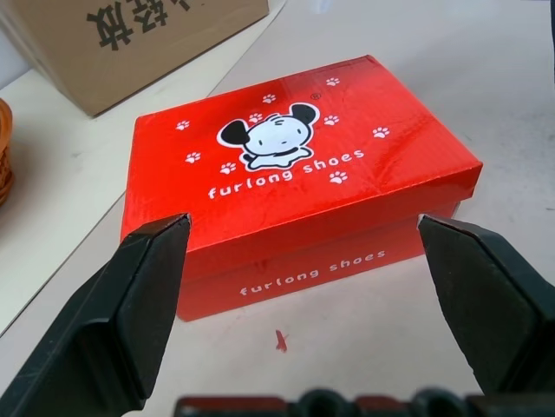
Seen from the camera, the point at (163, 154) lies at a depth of 232 millimetres.
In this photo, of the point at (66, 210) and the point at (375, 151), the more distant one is the point at (66, 210).
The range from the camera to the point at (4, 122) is 343 millimetres.
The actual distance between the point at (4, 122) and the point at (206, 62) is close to 260 millimetres.
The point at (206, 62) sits 488 millimetres from the camera.
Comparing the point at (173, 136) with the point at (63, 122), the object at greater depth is the point at (63, 122).
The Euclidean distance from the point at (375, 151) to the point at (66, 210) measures 306 millimetres.
